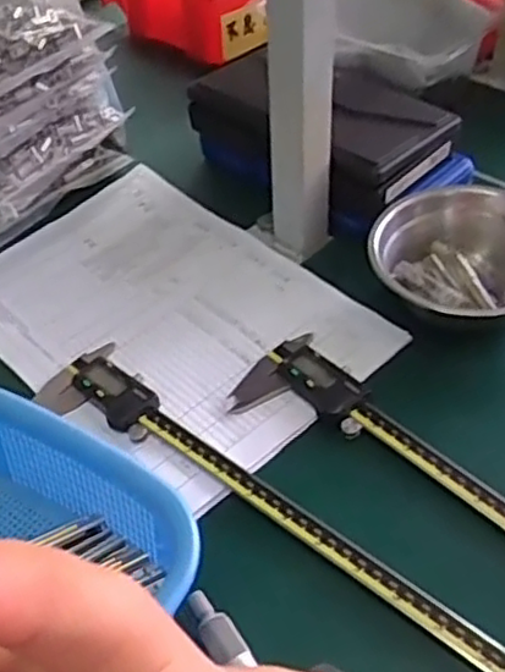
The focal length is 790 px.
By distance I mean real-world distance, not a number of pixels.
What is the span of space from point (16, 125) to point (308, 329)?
275 mm

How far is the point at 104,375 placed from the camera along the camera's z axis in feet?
1.701

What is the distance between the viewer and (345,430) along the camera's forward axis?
492mm

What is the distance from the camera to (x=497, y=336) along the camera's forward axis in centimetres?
56.9

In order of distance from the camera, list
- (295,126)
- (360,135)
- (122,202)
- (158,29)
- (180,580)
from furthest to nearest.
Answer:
(158,29) > (122,202) > (360,135) > (295,126) > (180,580)

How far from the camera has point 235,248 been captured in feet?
2.008

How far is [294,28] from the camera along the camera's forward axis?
1.578 ft

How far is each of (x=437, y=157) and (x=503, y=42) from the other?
20.8 centimetres

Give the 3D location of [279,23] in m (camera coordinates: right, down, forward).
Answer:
(0.015, -0.186, 0.488)

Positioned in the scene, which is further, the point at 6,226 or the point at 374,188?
the point at 6,226

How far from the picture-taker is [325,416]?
1.629 feet

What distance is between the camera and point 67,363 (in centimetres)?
54.7

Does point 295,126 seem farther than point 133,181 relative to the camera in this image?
No

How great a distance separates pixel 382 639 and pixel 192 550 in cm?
12.5

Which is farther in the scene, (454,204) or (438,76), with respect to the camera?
(438,76)

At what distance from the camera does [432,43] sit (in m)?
0.742

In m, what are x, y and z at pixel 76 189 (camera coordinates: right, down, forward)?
(-0.149, -0.123, 0.668)

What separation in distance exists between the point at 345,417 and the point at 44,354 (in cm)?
21.8

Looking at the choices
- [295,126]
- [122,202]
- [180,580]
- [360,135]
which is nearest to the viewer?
[180,580]

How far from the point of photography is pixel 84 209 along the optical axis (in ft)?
2.173

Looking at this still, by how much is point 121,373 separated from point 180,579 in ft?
0.620

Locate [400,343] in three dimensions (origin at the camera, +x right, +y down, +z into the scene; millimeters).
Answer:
(99, 6, 538)

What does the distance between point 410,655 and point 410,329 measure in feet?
0.727
